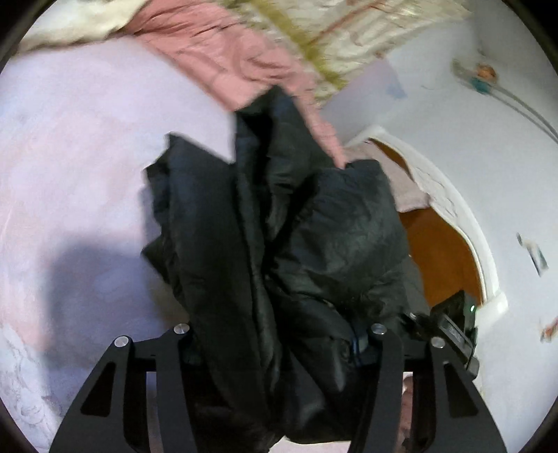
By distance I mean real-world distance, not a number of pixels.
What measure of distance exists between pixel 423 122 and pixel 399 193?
771 mm

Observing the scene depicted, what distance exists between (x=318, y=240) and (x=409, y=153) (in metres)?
1.375

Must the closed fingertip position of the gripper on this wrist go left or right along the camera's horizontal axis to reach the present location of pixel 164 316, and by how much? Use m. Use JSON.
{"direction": "left", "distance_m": 0.069}

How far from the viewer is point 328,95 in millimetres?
1112

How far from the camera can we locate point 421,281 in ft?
1.893

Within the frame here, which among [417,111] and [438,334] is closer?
[438,334]

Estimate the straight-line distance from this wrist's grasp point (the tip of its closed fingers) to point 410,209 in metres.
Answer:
1.126

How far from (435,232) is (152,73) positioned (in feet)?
3.979

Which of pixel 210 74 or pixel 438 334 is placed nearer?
pixel 438 334

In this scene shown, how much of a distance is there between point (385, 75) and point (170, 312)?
1.639 meters

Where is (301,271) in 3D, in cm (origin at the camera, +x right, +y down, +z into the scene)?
(1.0, 1.8, 9.3)

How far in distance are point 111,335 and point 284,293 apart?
0.314ft

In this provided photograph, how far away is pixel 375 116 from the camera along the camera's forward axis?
129.0cm

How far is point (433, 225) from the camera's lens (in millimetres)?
877

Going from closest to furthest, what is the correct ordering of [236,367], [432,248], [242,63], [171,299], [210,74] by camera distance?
[236,367] < [171,299] < [210,74] < [242,63] < [432,248]

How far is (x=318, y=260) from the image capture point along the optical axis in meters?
0.095

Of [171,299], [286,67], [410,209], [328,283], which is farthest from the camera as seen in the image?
[410,209]

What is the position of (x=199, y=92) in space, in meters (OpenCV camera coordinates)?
(-0.165, -0.294, 0.358)

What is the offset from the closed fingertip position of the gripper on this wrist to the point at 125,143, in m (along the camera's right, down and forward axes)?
(-0.145, -0.119, 0.022)

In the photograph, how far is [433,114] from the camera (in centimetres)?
106.0

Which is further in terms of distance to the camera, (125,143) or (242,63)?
(242,63)

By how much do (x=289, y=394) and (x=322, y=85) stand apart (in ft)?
4.459

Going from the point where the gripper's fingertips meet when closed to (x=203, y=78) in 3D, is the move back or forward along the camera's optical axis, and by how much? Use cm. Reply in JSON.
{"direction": "forward", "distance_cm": 23.4}

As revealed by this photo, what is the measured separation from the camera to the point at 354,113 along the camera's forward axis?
1260 millimetres

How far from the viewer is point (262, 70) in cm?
53.3

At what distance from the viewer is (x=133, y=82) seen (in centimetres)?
20.5

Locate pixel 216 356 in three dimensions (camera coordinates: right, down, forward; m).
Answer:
(-0.024, 0.048, 0.071)
